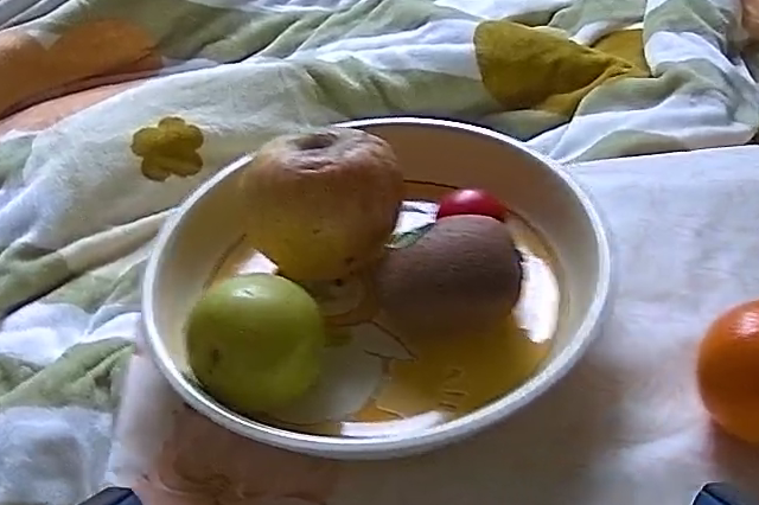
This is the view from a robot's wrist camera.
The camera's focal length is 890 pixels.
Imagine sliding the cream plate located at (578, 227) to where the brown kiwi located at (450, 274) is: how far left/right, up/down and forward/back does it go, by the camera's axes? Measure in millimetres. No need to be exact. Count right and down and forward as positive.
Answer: (-57, 21, -37)
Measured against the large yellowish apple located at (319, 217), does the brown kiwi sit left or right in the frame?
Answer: right
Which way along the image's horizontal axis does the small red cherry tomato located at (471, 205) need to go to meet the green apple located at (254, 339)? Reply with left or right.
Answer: left
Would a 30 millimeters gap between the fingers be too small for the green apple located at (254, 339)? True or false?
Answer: true
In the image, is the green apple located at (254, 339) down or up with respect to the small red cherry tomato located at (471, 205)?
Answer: down
